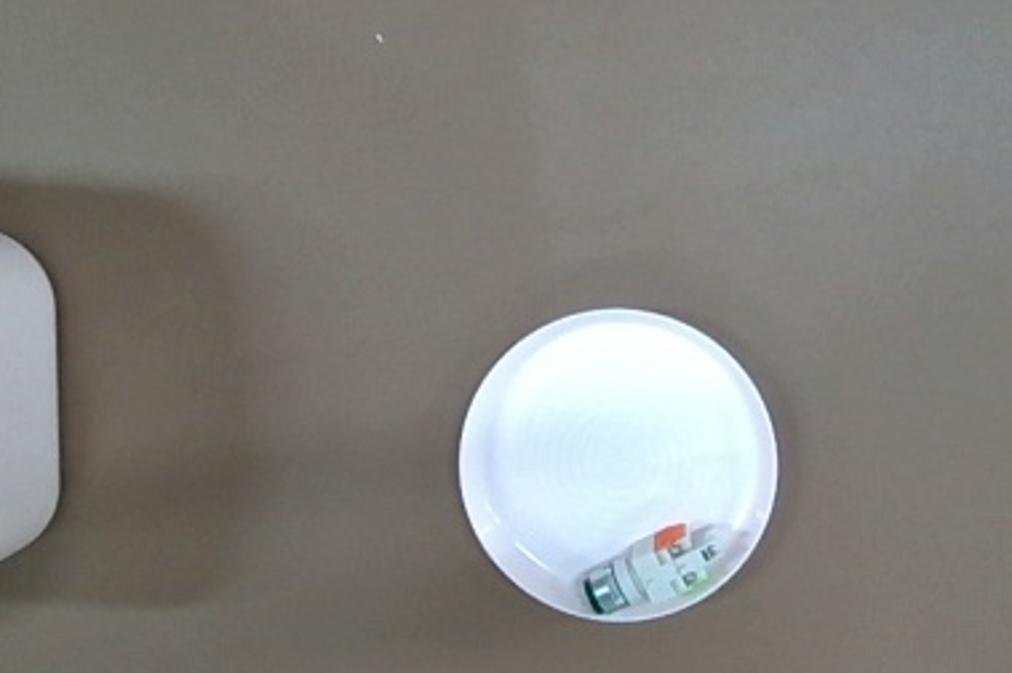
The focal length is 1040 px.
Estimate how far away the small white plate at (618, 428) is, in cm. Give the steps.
Physical size ≈ 18.3 cm
Edges: (460, 466), (775, 466)
Size in pixels = 775 - 460 = 315 px
Depth = focal length × physical size / size in pixels = 1040 × 18.3 / 315 = 60.4 cm
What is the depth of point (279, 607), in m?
0.64
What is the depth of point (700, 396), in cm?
59.9
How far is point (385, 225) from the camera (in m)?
0.60
